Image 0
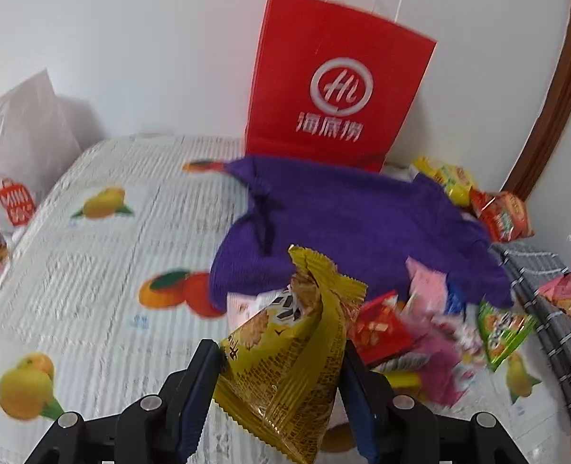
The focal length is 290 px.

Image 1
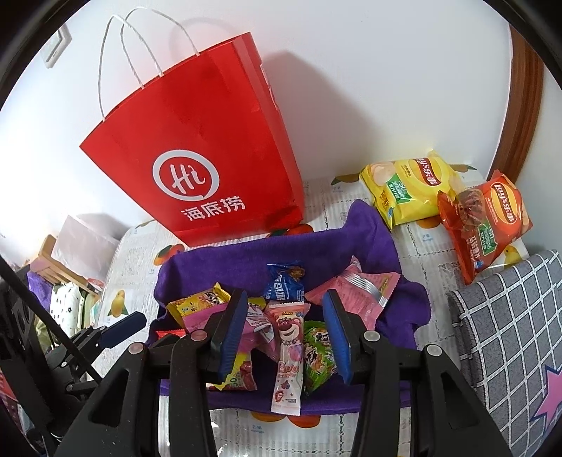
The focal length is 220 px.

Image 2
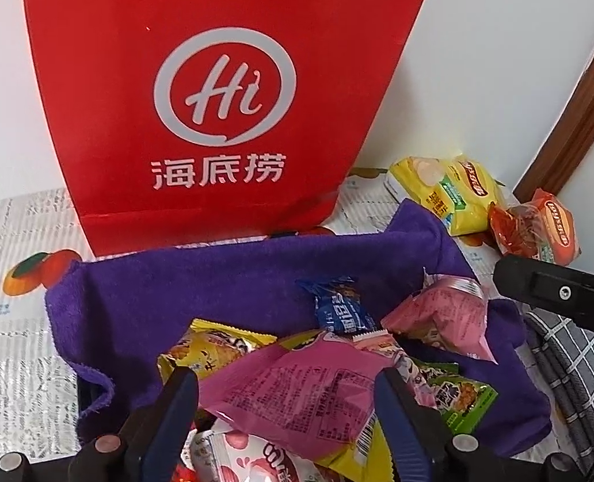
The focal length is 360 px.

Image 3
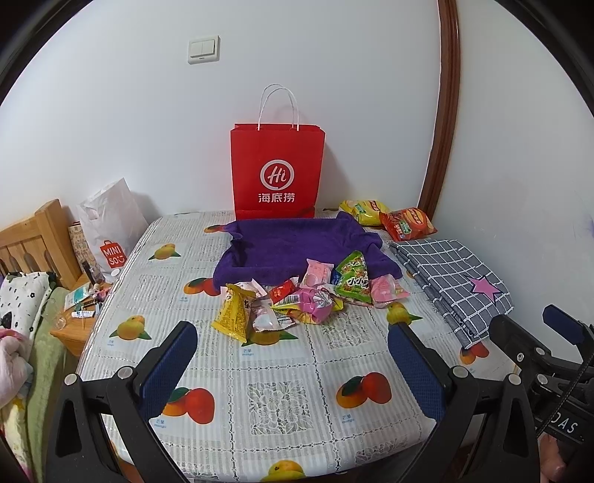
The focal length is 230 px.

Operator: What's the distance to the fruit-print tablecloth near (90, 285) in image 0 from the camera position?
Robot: The depth is 225 mm.
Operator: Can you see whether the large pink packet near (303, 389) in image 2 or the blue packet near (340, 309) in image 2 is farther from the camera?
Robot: It's the blue packet.
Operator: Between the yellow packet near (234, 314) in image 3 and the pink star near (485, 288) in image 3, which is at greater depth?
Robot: The pink star is the more distant one.
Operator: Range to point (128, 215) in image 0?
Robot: Roughly 307 mm.
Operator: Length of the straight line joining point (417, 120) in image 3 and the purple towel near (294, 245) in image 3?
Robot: It's about 623 mm.
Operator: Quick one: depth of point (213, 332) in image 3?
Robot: I'd estimate 341 mm.
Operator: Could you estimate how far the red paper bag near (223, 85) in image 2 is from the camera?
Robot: Somewhere near 191 mm.
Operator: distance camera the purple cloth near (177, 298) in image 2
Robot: It's roughly 249 mm from the lens.
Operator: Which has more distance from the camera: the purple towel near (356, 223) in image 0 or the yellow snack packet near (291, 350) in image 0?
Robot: The purple towel is more distant.
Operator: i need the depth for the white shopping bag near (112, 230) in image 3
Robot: The depth is 508 mm.
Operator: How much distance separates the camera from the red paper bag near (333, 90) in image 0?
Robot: Approximately 360 mm.
